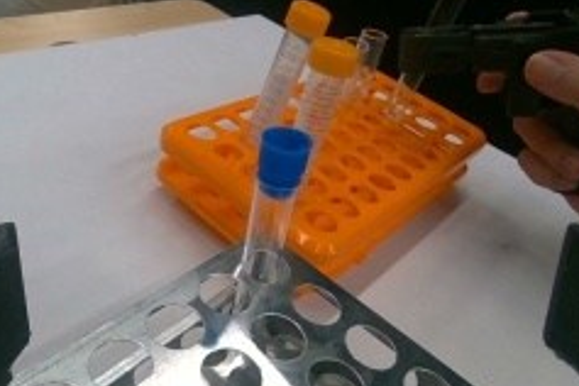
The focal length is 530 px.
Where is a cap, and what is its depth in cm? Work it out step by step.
Position in the image: (284, 150)
Endpoints: (285, 128), (285, 196)
Span in pixels = 196 - 128 = 68 px
Physical span: about 2.2 cm
Distance from the camera = focal length * physical span / span in pixels = 530 * 2.2 / 68 = 17.1 cm
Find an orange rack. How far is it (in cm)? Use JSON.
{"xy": [387, 164], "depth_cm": 33.3}
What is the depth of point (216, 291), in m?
0.182
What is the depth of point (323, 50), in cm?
22.7
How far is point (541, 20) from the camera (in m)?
0.322
